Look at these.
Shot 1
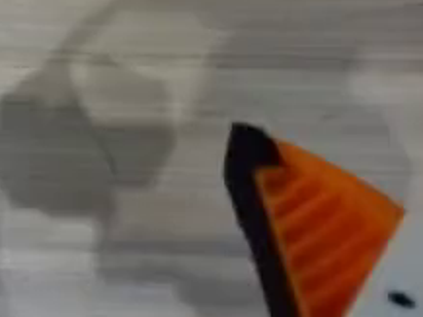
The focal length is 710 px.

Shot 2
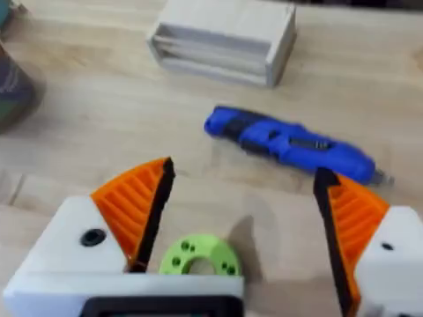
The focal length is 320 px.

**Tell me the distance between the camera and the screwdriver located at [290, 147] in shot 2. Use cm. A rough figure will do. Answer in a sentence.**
From where the picture was taken, the screwdriver located at [290, 147] in shot 2 is about 35 cm away.

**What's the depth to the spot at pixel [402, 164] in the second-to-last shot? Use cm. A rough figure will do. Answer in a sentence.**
The z-distance from the camera to the spot at pixel [402, 164] in the second-to-last shot is 34 cm.

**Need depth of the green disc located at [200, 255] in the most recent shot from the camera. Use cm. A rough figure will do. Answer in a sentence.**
The green disc located at [200, 255] in the most recent shot appears at a camera distance of 35 cm.

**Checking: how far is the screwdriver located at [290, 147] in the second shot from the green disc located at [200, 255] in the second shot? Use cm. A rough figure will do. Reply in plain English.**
Straight-line distance, the screwdriver located at [290, 147] in the second shot to the green disc located at [200, 255] in the second shot: 15 cm.

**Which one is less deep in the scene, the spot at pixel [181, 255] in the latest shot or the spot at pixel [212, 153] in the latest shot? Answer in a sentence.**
The nearer to the camera, of the spot at pixel [181, 255] in the latest shot and the spot at pixel [212, 153] in the latest shot, is the spot at pixel [181, 255] in the latest shot.

